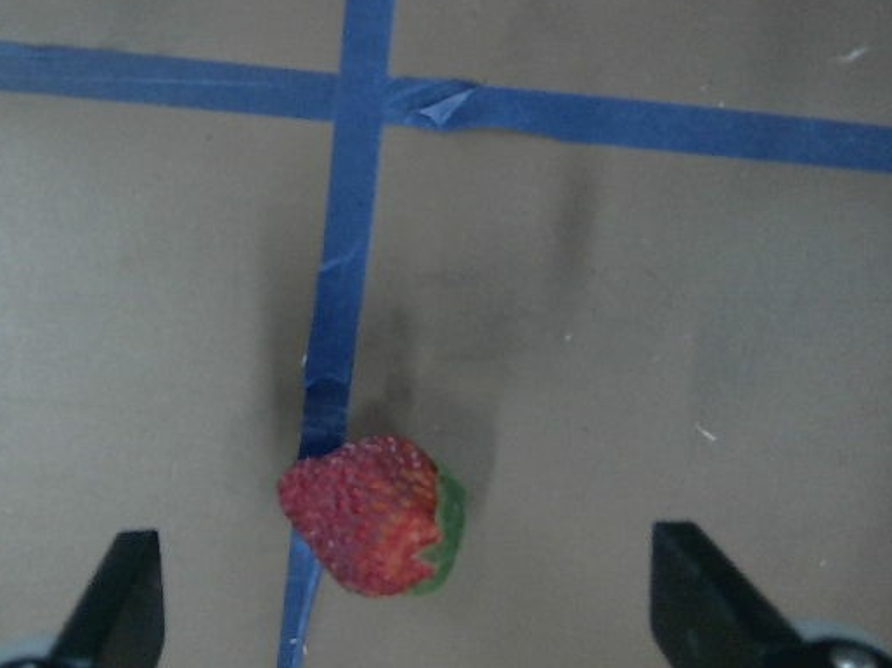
the red strawberry, width
Give it in centimetres. Roughly is fine. Reply in plain English.
Answer: Best guess: 3 centimeters.
please estimate depth for the red strawberry
Give it in centimetres. Roughly is fine. Reply in plain English.
Answer: Around 16 centimeters.
